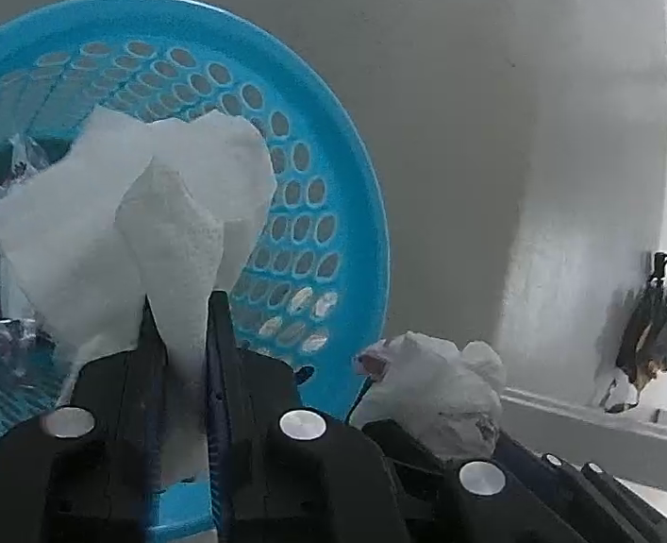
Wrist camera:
Measured in 3D, the distance from the point at (x=413, y=119) to the point at (x=647, y=235) is 90.1 centimeters.
Measured in 3D, the distance from the point at (x=575, y=451) to the point at (x=285, y=29) is 55.4 centimeters.
Measured in 3D, the distance from the point at (x=77, y=348) to the point at (x=566, y=81) is 101.9 centimeters.
From where the picture was taken, the point at (x=575, y=451) is about 58.3 centimeters away.
The range from the camera to the point at (x=413, y=119) is 69.8 centimeters.
Of the point at (x=77, y=348) and the point at (x=285, y=29), the more remote from the camera is the point at (x=285, y=29).
Relative to the camera, the point at (x=647, y=235) sits at a depth of 127.6 centimeters.
The camera sees the point at (x=566, y=81) at a depth of 95.0 centimeters.
